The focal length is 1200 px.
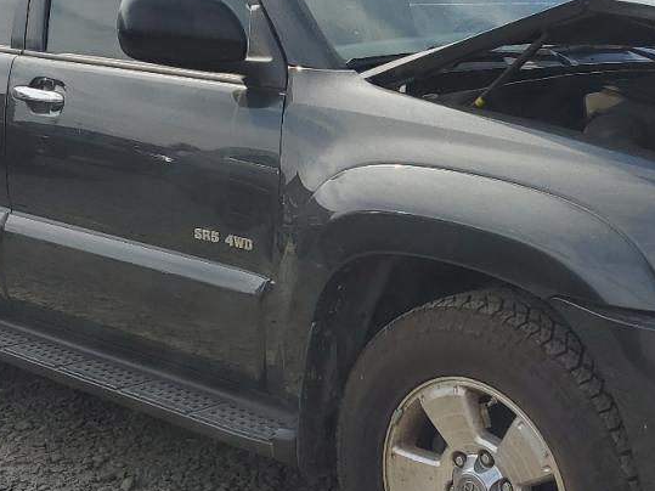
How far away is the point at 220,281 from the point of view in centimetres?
299

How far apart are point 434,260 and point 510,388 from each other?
36cm

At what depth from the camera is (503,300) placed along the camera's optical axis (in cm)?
244

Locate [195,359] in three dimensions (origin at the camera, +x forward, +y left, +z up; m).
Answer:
(3.14, 0.34, -0.30)

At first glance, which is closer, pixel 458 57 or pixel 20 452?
pixel 458 57

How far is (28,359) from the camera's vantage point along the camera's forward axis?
3529 mm

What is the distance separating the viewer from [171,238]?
3104mm

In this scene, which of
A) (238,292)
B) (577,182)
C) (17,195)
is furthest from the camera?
(17,195)

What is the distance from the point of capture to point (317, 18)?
9.94 feet

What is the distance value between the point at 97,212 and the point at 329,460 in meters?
0.98

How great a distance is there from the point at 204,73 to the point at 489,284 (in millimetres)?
987

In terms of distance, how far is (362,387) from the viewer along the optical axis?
2.65 metres

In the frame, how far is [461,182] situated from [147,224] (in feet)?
3.32

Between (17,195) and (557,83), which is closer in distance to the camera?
(557,83)

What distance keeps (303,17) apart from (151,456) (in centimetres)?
157

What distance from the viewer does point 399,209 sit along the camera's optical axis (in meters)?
2.55

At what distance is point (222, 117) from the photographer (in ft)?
9.82

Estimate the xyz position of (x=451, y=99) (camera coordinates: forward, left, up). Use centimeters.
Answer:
(272, -28, 33)

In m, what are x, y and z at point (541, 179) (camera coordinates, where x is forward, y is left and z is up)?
(2.39, -0.43, 0.13)

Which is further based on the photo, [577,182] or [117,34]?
[117,34]

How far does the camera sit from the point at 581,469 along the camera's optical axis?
2272mm

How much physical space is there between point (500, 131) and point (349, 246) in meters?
0.42

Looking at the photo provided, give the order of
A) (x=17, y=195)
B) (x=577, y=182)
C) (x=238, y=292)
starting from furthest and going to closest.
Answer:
(x=17, y=195)
(x=238, y=292)
(x=577, y=182)
